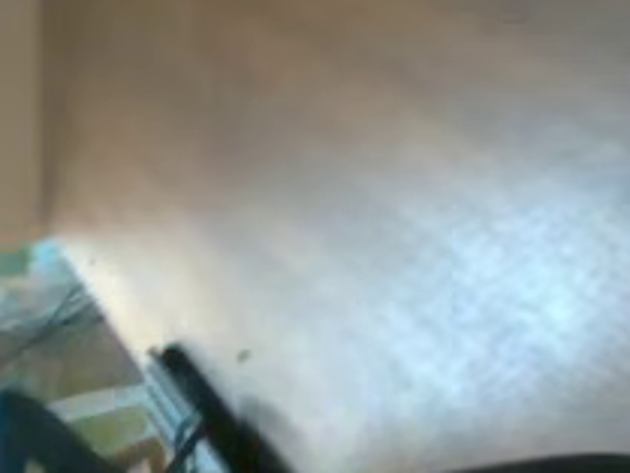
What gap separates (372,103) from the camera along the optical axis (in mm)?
460

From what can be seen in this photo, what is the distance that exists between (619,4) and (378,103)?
14.8 centimetres

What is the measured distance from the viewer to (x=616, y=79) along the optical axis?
1.093 ft

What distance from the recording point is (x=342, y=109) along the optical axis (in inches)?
19.08

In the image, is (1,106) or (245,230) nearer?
(245,230)

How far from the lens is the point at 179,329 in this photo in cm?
72.2

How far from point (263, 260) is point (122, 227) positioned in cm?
25.1

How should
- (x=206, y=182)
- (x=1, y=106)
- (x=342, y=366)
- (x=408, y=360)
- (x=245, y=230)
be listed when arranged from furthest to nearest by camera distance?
(x=1, y=106)
(x=206, y=182)
(x=245, y=230)
(x=342, y=366)
(x=408, y=360)

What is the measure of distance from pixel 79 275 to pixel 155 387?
242mm

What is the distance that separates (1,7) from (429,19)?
621mm

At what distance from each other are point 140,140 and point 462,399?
15.12 inches

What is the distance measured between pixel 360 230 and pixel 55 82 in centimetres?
51.9

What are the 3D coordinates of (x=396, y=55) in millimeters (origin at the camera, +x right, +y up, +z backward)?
(36, 81, -437)

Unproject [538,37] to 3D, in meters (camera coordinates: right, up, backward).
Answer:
(0.081, 0.073, -0.360)

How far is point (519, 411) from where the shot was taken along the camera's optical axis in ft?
1.33

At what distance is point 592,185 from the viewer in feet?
1.15

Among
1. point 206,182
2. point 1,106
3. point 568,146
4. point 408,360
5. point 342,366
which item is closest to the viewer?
point 568,146

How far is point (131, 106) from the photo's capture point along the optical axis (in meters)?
0.74

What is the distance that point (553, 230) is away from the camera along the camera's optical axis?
1.216 feet

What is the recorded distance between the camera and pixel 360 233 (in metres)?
0.49

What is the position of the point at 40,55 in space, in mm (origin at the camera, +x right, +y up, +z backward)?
(-269, 177, -935)

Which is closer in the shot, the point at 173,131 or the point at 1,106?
the point at 173,131
